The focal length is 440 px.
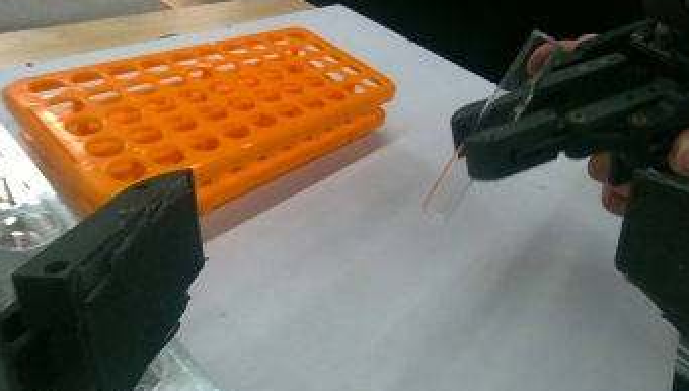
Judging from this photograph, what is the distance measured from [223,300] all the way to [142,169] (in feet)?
0.267

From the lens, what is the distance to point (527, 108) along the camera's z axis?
0.194m

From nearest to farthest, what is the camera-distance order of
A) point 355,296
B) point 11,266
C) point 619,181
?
point 11,266
point 619,181
point 355,296

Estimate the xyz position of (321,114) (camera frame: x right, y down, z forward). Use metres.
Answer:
(-0.016, -0.056, 0.305)

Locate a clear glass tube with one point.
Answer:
[485,128]

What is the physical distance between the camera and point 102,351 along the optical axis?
0.065 metres

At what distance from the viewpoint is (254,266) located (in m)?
0.260

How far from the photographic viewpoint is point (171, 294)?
3.25 inches

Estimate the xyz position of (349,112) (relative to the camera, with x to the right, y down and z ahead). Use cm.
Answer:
(0.4, -6.2, 32.6)

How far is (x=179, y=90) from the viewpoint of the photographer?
291 millimetres

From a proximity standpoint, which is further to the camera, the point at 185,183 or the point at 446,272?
the point at 446,272

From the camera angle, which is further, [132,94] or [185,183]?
[132,94]

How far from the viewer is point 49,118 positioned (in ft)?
0.800

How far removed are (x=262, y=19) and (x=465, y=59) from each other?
748 millimetres

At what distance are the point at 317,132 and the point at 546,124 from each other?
6.55 inches

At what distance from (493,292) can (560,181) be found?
0.556 feet

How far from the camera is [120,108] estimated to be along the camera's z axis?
0.868 feet

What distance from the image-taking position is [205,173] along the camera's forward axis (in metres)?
0.248

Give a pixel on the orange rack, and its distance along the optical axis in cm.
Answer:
(197, 118), 27.2 cm
